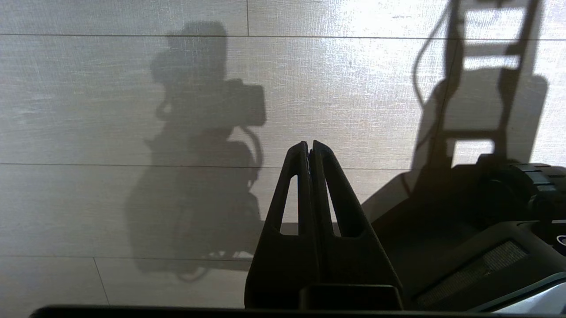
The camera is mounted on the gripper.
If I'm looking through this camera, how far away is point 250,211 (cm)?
49.2 centimeters
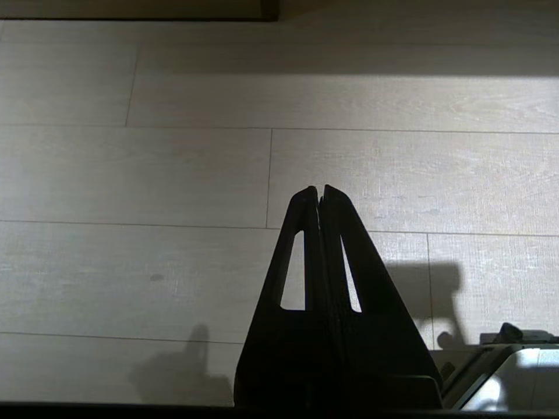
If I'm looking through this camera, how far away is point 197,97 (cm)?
74.8 centimeters
